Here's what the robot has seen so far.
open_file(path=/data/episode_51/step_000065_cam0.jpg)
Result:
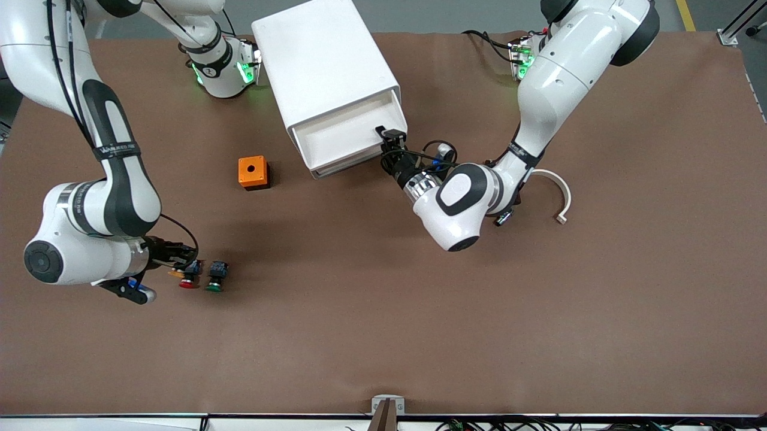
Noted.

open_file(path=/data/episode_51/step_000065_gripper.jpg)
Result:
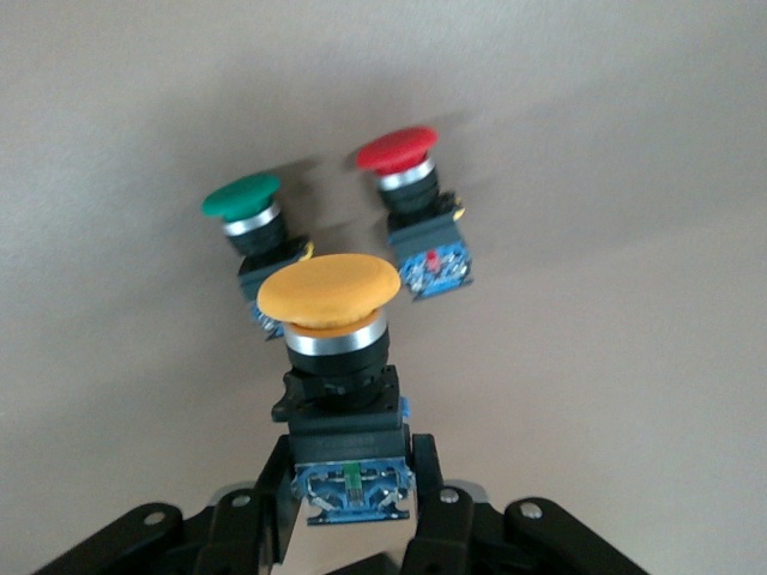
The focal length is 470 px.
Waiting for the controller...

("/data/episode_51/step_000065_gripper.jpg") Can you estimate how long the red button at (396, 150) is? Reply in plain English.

close to 0.038 metres

